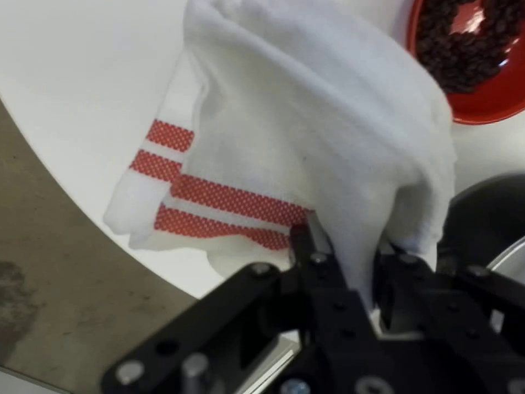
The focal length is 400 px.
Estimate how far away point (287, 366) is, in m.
0.090
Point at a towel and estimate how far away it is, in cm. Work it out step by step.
Pixel: (300, 128)
Edges: (163, 102), (453, 187)
Apparent size = √((453 − 163)² + (187 − 102)²) = 302 px
Real size ≈ 11.3 cm
Depth = focal length × real size / apparent size = 400 × 11.3 / 302 = 15.0 cm
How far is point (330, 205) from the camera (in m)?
0.152
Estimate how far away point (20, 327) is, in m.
1.367
